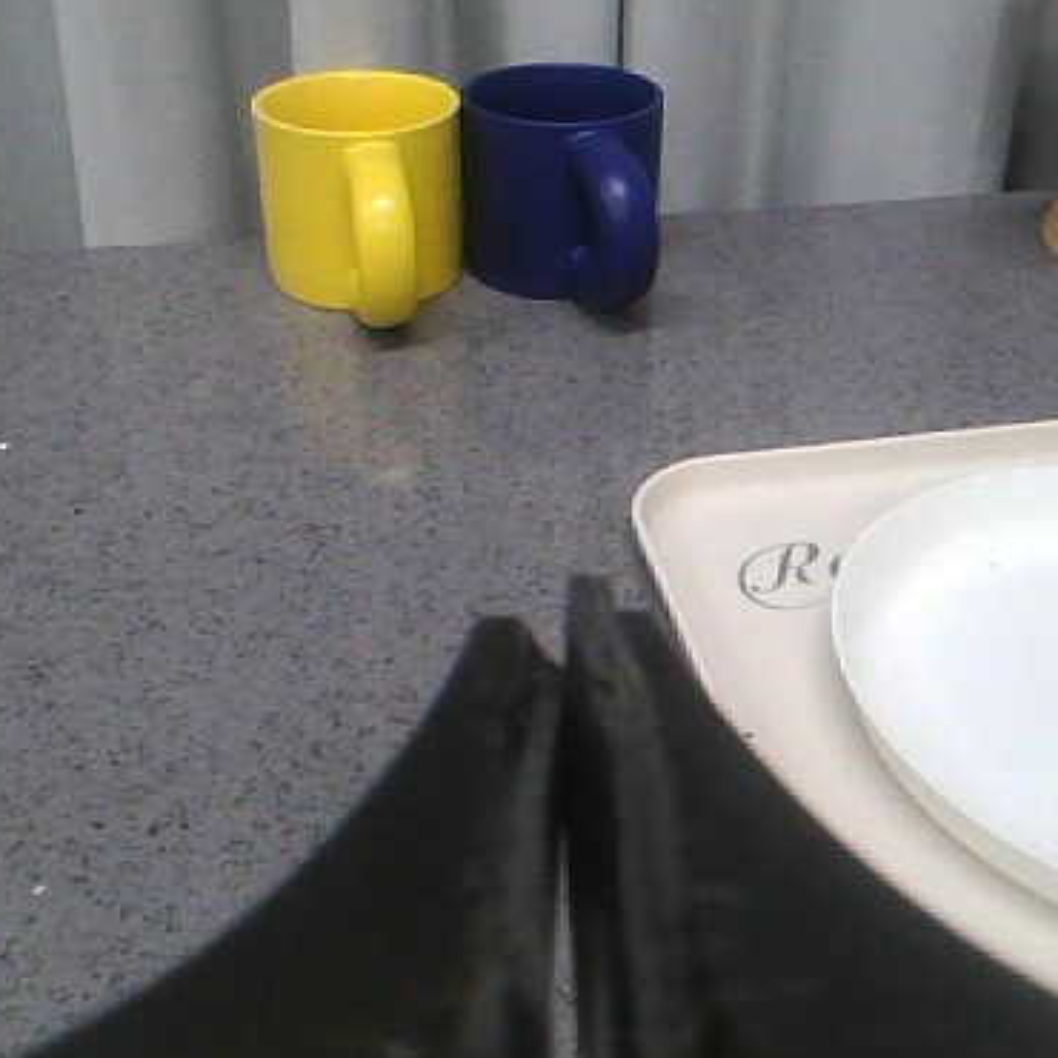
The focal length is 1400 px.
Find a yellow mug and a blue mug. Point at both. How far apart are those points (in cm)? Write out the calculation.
Yellow mug: at (356, 144), depth ≈ 56.3 cm
Blue mug: at (559, 138), depth ≈ 57.2 cm
Offset in the image plane ≈ 8.2 cm
Depth offset = 57.2 - 56.3 = 0.9 cm
Distance = √(offset in the image plane² + depth offset²) = √(8.2² + 0.9²) = 8.2 cm
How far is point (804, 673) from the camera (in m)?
0.398
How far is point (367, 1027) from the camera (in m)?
0.062
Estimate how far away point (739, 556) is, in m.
0.446
